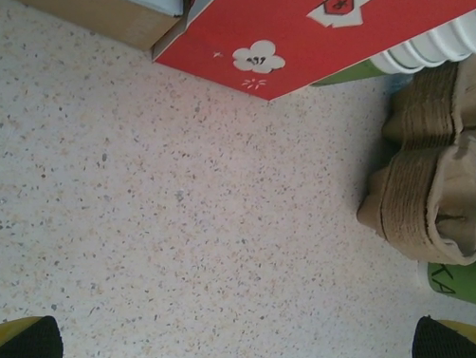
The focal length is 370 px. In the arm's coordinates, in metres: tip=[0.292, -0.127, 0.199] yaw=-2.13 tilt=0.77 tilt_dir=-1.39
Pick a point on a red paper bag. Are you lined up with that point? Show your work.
Red paper bag: pixel (346, 23)
Where the gripper would land if it went straight down: (74, 256)
Offset right in the image ~ 0.113 m
Offset up in the image ~ 0.136 m
Image right, in the arm's axes = (cos(yaw), sin(yaw)) = (cos(-2.13), sin(-2.13)) = (-0.531, -0.848)
Image up, in the arm's axes = (-sin(yaw), cos(yaw)) = (0.848, -0.531)
Move = offset right * image right + offset up * image up = 0.113 * (-0.531, -0.848) + 0.136 * (0.848, -0.531) = (0.055, -0.168) m
Target = tip + move = (0.292, -0.127) + (0.055, -0.168) = (0.347, -0.295) m
Distance to move = sqrt(0.055**2 + (-0.168)**2) = 0.177 m
Lined up (within 0.02 m)? 0.177 >= 0.02, so no
